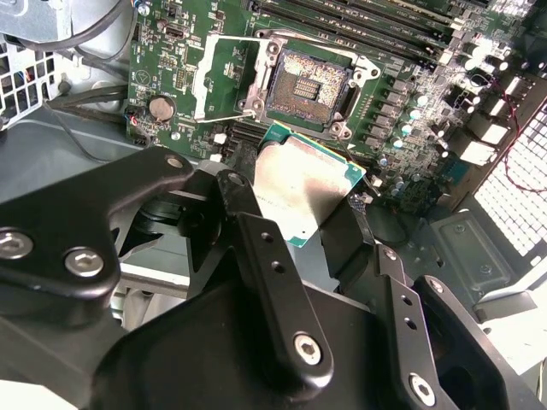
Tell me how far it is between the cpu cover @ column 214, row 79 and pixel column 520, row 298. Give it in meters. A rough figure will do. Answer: 0.27 meters
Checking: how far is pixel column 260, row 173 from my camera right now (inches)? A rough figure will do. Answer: 6 inches
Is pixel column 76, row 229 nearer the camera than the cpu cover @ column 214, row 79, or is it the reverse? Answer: Pixel column 76, row 229
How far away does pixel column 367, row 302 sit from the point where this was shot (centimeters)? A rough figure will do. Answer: 10 centimeters
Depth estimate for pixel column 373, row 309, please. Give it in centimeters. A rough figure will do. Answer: 10 centimeters
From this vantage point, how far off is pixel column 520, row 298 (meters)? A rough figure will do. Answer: 0.22 meters
